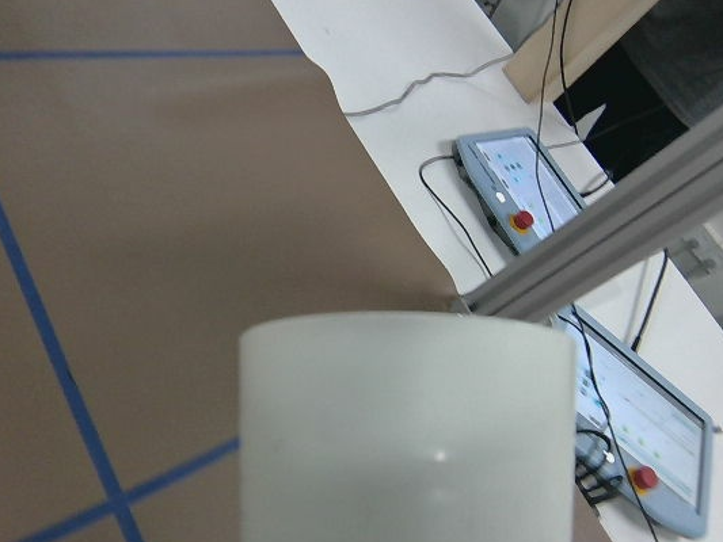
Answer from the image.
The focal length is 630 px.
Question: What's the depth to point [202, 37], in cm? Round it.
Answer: I'd say 69 centimeters.

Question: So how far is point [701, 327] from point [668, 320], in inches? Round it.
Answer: roughly 4 inches

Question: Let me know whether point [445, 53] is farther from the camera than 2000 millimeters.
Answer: No

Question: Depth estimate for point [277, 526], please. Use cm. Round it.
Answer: 12 centimeters or so.

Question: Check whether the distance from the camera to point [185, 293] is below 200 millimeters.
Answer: No

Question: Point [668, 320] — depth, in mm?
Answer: That's 1077 millimeters.

